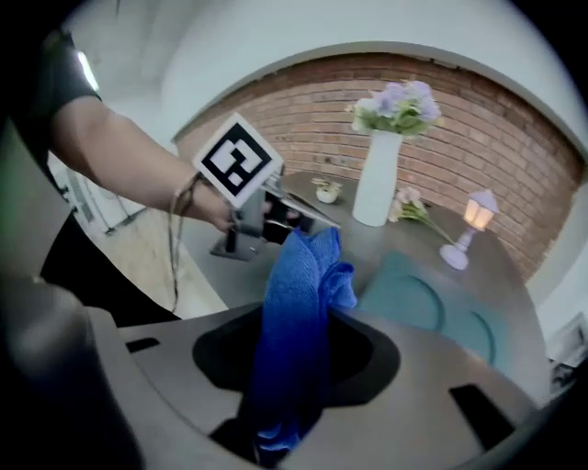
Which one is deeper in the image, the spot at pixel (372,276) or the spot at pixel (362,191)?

the spot at pixel (362,191)

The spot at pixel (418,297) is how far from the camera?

18.2 centimeters

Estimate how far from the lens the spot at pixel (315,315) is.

7.6 centimeters

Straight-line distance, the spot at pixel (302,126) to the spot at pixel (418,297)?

95.3 centimeters

